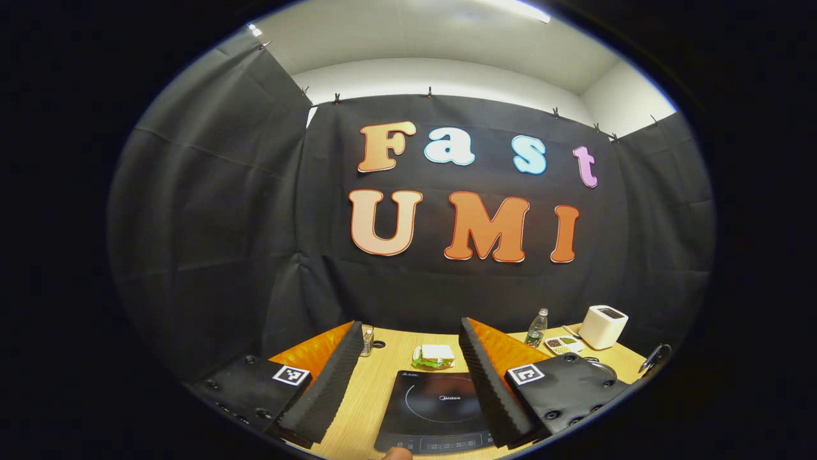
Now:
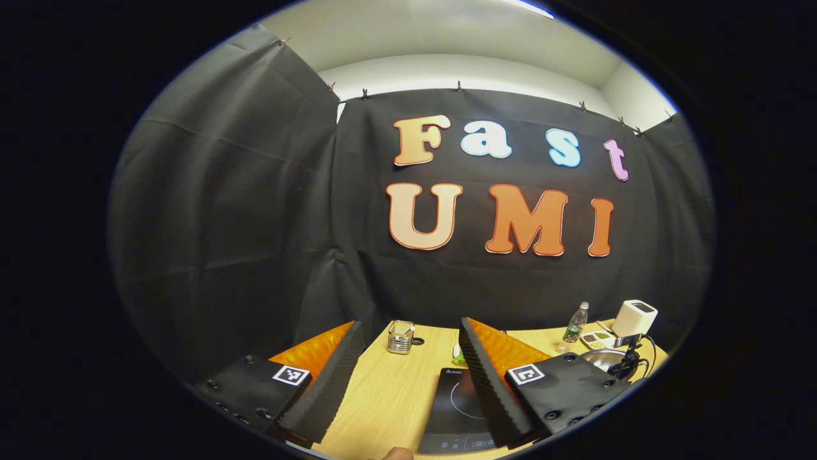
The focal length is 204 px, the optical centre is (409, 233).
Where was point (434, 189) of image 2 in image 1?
[395, 196]
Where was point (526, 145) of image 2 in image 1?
[490, 153]
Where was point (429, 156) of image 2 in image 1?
[392, 163]
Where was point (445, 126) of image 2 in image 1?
[411, 133]
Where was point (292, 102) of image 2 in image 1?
[263, 108]
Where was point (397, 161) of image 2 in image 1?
[360, 167]
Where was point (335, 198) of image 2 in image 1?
[300, 203]
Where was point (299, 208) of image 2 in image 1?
[264, 214]
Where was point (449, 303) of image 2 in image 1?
[410, 308]
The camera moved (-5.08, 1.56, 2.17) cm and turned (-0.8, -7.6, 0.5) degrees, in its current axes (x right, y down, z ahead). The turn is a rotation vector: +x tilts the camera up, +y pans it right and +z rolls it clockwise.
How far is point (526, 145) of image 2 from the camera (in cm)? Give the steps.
In image 1: (490, 153)
Lens distortion: too large to triangulate
Estimated depth ≈ 70.2 cm
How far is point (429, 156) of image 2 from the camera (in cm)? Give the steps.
In image 1: (392, 163)
Lens distortion: too large to triangulate
Estimated depth ≈ 80.1 cm
